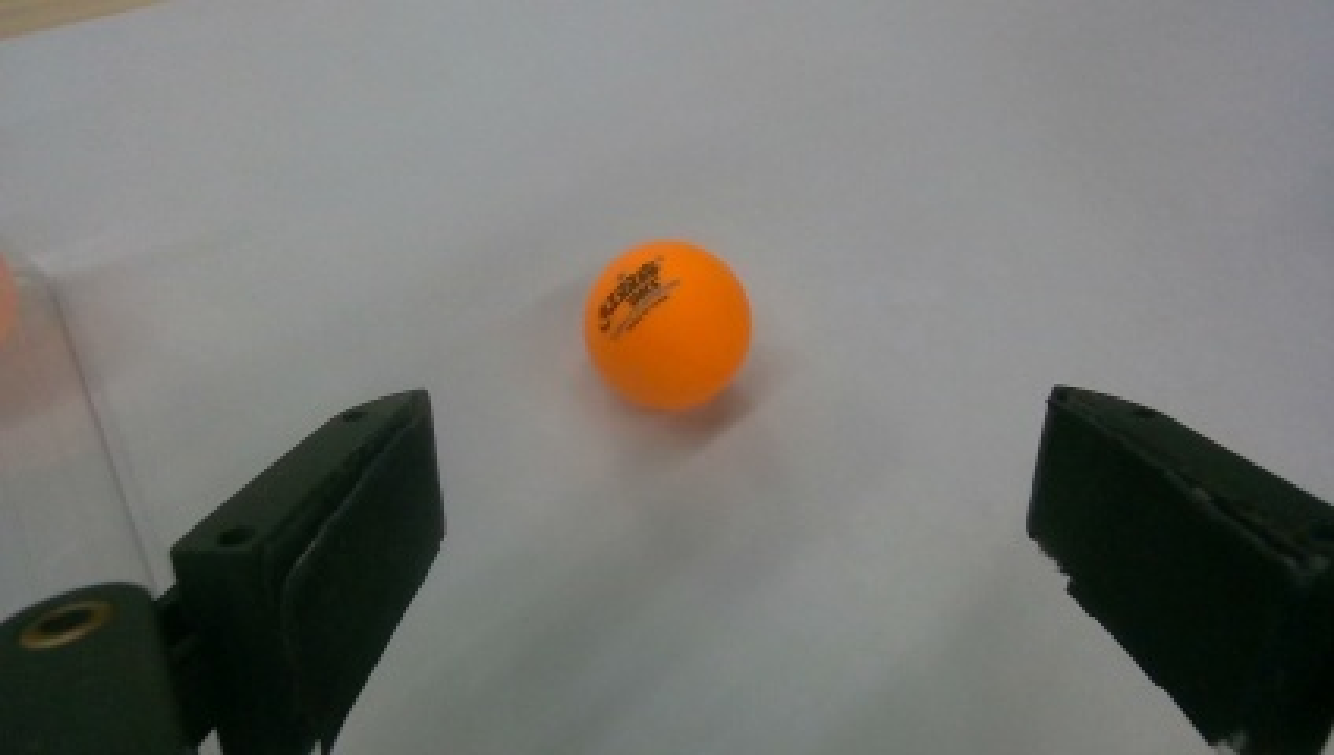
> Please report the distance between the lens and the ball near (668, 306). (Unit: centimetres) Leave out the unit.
14.8
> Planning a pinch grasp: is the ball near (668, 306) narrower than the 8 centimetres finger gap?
Yes
